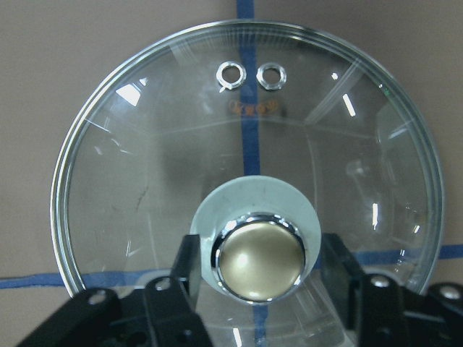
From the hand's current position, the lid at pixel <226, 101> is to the left.
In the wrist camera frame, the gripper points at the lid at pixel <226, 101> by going up.
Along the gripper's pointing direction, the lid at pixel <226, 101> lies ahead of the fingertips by 59 millimeters.
